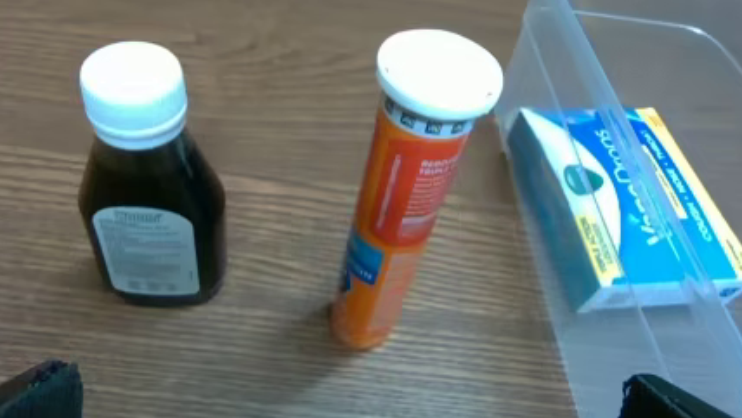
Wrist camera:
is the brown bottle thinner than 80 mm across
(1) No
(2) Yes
2
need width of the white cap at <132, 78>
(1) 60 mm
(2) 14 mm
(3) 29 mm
3
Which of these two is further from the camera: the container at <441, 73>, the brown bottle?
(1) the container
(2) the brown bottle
2
